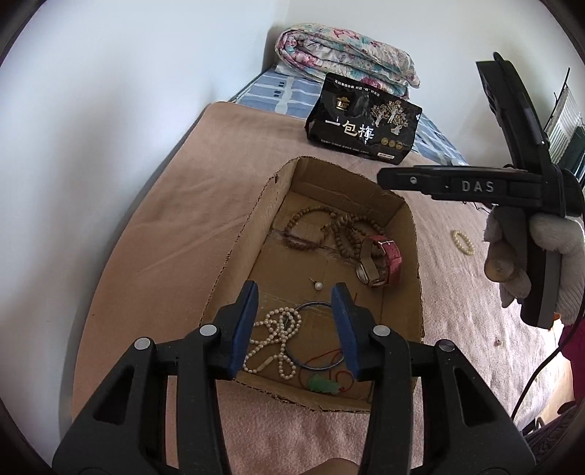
**What's the depth to the surface at (330, 69)? A rough figure will do.**
I'd say 86 centimeters.

**i need the depth for the surface at (470, 268)
A rough figure will do.**
The surface at (470, 268) sits about 32 centimeters away.

**Need the farther of the surface at (168, 147) and the surface at (238, 328) from the camera.**
Looks like the surface at (168, 147).

**What distance separates the surface at (357, 208) from the camera? A rough figure will do.**
I'd estimate 31 centimeters.

